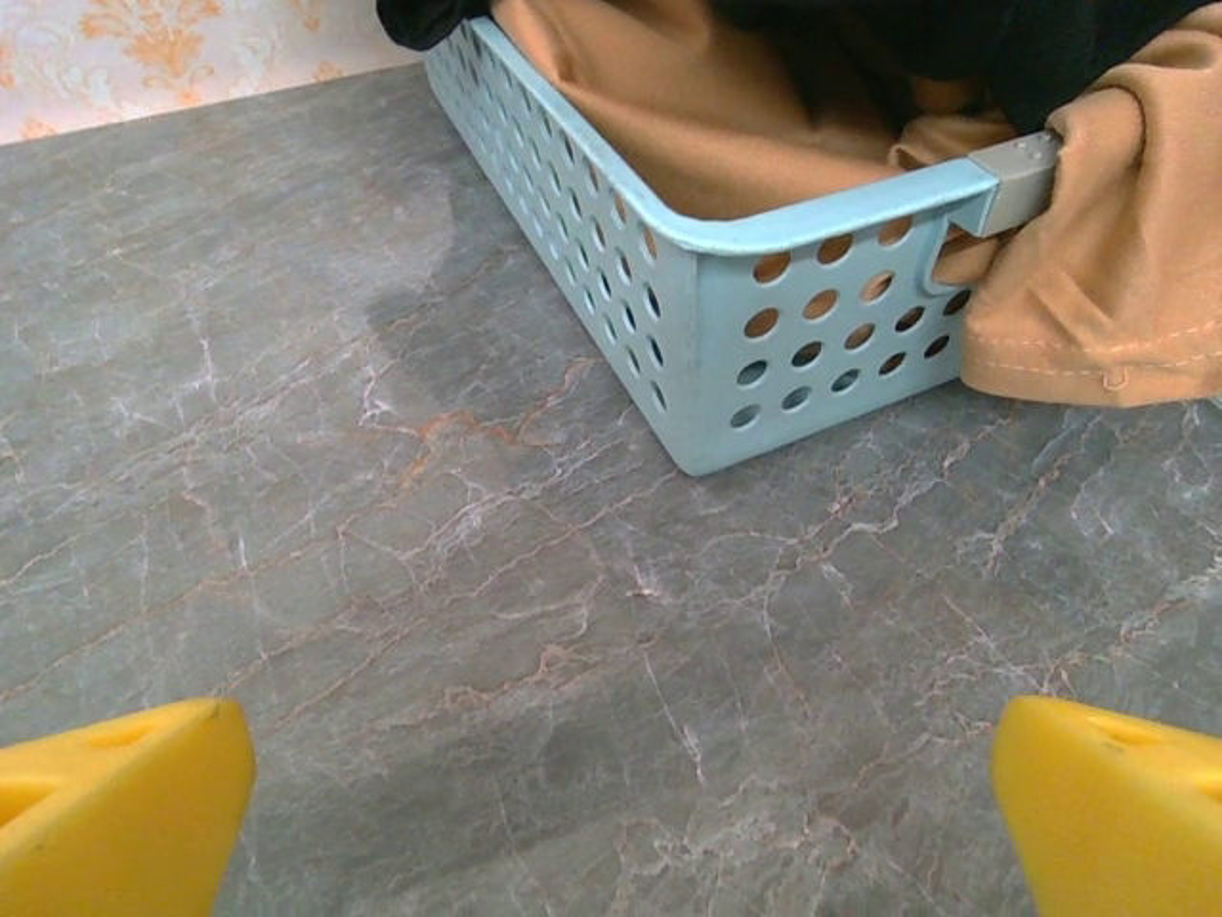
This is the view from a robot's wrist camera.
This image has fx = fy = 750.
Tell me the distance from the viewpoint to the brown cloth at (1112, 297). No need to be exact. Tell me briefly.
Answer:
Seen from the camera, the brown cloth at (1112, 297) lies at a depth of 153 mm.
